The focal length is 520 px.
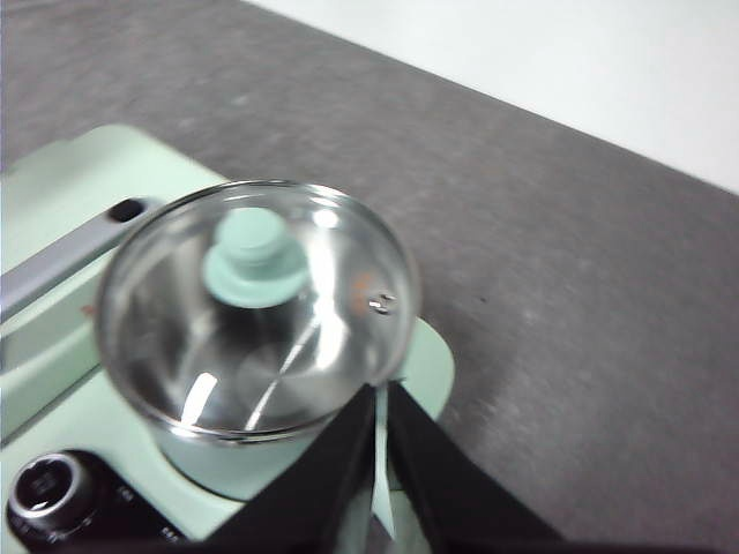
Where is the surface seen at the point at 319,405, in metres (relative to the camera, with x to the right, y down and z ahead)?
(-0.036, 0.080, 0.319)

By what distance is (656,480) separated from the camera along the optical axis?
1.176ft

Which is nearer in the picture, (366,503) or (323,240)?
(366,503)

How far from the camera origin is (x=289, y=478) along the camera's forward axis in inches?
3.16

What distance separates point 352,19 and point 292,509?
743 mm

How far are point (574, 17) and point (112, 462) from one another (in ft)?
1.886

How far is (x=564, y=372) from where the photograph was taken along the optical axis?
1.343 ft

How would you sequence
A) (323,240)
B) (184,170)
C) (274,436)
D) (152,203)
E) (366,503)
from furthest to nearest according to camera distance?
(184,170), (152,203), (323,240), (274,436), (366,503)

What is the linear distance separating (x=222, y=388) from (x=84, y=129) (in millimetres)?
411

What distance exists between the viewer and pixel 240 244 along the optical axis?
22.5 centimetres

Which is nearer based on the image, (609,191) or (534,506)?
(534,506)

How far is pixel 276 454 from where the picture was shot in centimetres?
23.1

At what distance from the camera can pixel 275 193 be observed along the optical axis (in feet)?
1.010

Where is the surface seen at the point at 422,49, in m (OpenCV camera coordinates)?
(0.056, -0.294, 0.678)

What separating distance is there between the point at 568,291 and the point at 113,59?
0.613 meters

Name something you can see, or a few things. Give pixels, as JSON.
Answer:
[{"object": "lid", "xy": [255, 313]}]

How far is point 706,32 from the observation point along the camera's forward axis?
488 millimetres

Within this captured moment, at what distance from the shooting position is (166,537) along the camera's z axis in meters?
0.268
